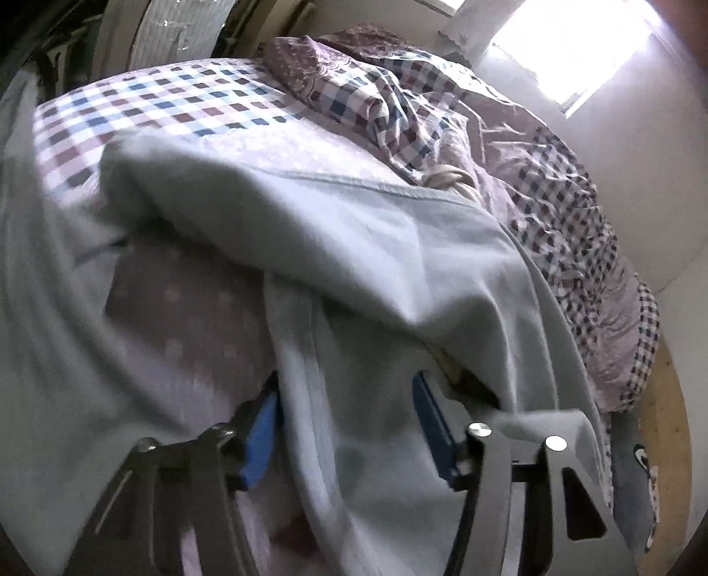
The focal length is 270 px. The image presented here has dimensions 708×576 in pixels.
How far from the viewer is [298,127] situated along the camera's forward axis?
32.4cm

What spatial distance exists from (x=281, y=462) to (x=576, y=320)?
2.564 ft

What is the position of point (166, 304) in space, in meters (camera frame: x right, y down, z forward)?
(-0.091, -0.001, 0.114)

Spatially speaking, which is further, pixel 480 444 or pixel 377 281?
pixel 377 281

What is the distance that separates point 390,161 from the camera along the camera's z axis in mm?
395

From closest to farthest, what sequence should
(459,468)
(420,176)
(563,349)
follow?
(459,468)
(563,349)
(420,176)

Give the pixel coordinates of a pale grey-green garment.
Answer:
(354, 247)

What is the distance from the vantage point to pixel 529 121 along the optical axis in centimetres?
49.2

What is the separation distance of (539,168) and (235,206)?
729 mm

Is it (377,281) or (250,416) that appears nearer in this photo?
(250,416)

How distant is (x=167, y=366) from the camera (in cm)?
10.0

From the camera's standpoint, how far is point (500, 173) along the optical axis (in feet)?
1.648

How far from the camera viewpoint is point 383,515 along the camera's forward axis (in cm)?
10.5

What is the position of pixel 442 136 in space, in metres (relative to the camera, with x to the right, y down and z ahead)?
(0.175, -0.316, 0.414)

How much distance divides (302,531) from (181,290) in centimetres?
13.4

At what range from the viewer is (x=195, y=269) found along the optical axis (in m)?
0.134

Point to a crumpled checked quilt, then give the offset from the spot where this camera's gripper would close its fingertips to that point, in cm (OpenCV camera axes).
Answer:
(553, 186), offset (53.3, -34.5, 37.5)

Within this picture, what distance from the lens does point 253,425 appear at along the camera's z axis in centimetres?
7.7

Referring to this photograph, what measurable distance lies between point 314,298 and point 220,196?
6.5 cm
